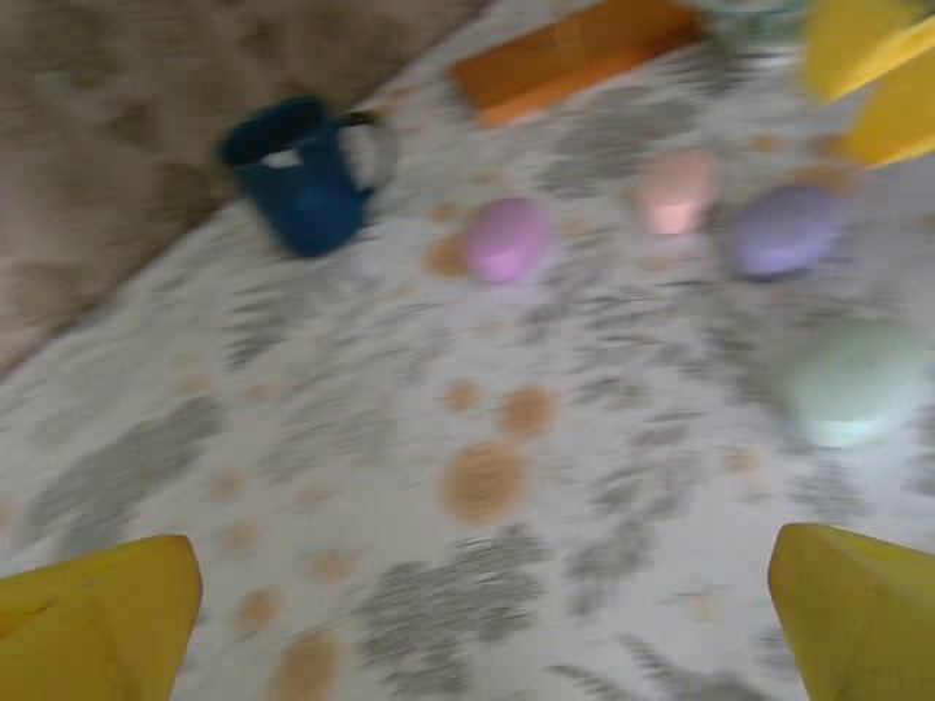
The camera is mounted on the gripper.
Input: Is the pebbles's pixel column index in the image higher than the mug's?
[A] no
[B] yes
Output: [B] yes
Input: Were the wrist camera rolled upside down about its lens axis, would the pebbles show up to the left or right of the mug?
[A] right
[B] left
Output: [B] left
